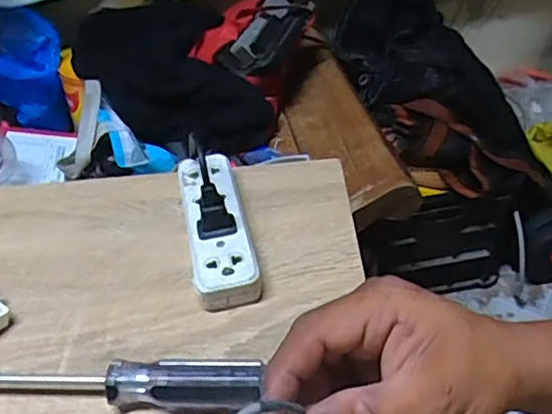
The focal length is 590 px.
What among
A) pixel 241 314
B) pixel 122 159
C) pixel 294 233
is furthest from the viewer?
pixel 122 159

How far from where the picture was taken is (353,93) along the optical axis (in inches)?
39.64

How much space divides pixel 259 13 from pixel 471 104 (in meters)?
0.43

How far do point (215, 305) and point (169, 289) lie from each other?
41 millimetres

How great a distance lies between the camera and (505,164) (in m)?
1.11

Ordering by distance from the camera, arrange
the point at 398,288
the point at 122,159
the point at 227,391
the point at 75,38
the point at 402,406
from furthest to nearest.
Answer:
the point at 75,38
the point at 122,159
the point at 227,391
the point at 398,288
the point at 402,406

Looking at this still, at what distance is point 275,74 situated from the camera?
0.96 meters

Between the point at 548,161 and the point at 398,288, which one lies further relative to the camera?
the point at 548,161

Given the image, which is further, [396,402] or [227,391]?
[227,391]

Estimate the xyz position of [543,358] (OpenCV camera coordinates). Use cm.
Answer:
(14.0, 7.9, 30.6)

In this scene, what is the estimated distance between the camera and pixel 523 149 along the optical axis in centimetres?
115.7

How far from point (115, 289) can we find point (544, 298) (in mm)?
1113

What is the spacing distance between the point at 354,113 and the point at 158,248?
0.60m

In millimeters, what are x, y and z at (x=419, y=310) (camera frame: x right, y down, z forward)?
(70, 51, 288)

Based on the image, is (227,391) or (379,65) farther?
(379,65)

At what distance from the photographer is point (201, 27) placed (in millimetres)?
981

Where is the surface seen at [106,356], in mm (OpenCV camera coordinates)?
(-108, 95, 374)

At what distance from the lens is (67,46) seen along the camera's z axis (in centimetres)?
105.4

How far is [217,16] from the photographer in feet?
3.38

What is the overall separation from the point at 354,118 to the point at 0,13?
0.64m

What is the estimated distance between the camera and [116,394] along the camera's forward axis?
335mm

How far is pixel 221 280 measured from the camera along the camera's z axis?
0.38m

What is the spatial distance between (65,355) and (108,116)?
0.55 metres
